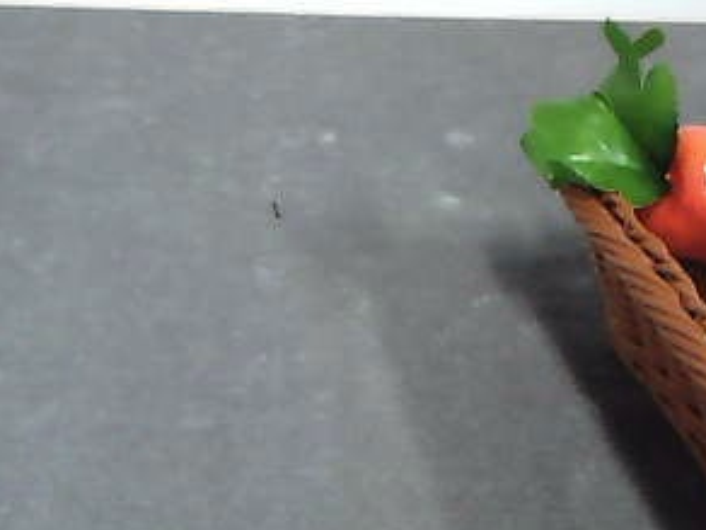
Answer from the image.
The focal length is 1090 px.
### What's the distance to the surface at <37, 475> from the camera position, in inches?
12.7

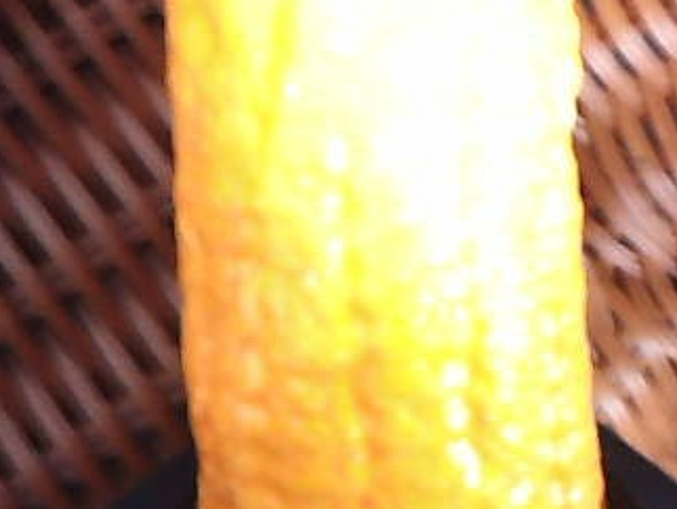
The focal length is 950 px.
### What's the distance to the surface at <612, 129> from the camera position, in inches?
5.4

